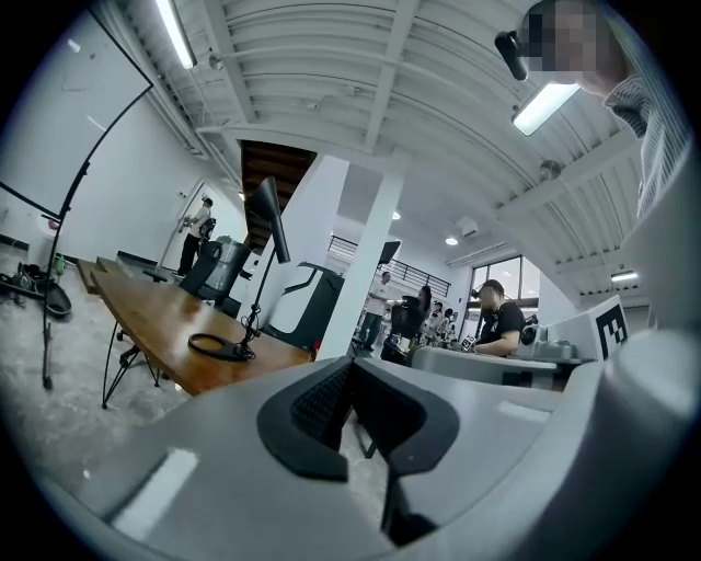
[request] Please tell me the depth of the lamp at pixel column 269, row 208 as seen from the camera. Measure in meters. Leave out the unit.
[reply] 0.517
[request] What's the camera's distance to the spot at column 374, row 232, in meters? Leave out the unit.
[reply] 1.435
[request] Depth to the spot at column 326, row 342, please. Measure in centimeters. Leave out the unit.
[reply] 125.3
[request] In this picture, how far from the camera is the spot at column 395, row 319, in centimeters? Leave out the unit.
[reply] 226.2
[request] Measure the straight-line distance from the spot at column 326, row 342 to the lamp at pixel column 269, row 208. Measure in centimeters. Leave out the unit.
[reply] 105.7
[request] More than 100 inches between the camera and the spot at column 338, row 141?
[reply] no
